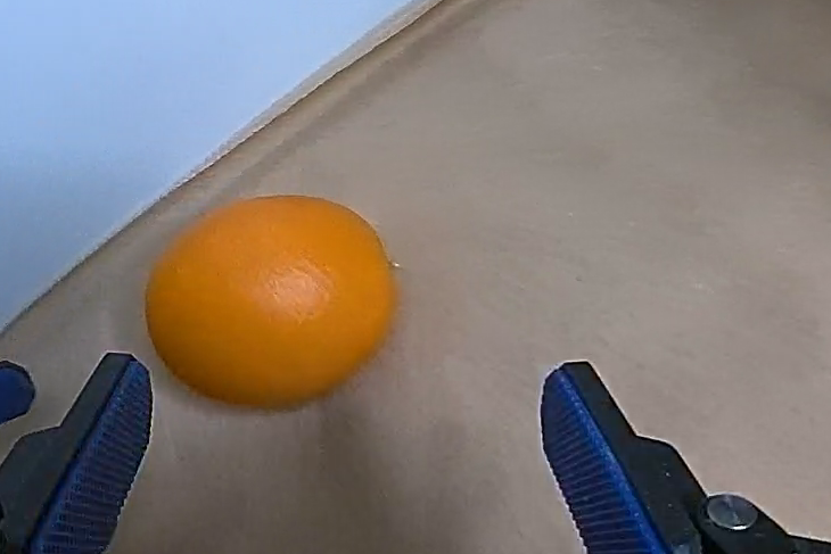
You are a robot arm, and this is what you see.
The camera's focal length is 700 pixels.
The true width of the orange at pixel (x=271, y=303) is 75 mm.
